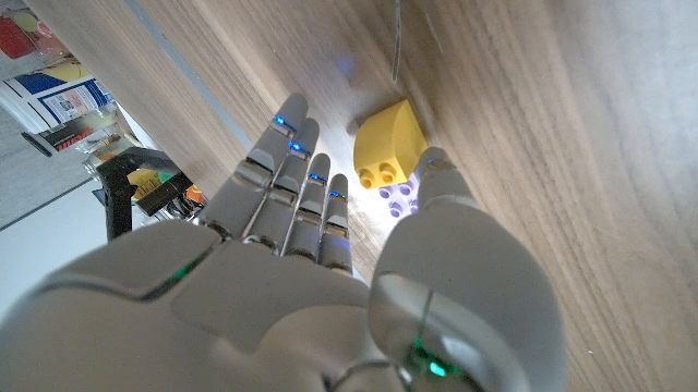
**Question:** the spot at pixel <529, 88> vs the spot at pixel <502, 178>, which is further away
Tell me briefly.
**Answer:** The spot at pixel <502, 178>, by depth.

**Question:** The spot at pixel <609, 341> and the yellow rounded lego brick @ <394, 142>: which of them is farther from the lens? Tell me briefly.
**Answer:** The spot at pixel <609, 341> is deeper.

**Question:** I'm checking: the spot at pixel <96, 101> further than 1 meter from the camera? Return a boolean.
**Answer:** False

**Question:** How far is it from the yellow rounded lego brick @ <394, 142> over to the spot at pixel <609, 341>? Tell me briefly.
**Answer:** My estimate is 0.215 meters.

**Question:** Of the spot at pixel <484, 164> and the spot at pixel <207, 37>, which has the smaller depth? Tell me briefly.
**Answer:** Looks like the spot at pixel <484, 164>.

**Question:** How far does the camera sit from the spot at pixel <107, 35>? Tell me briefly.
**Answer:** Looks like 0.290 meters.

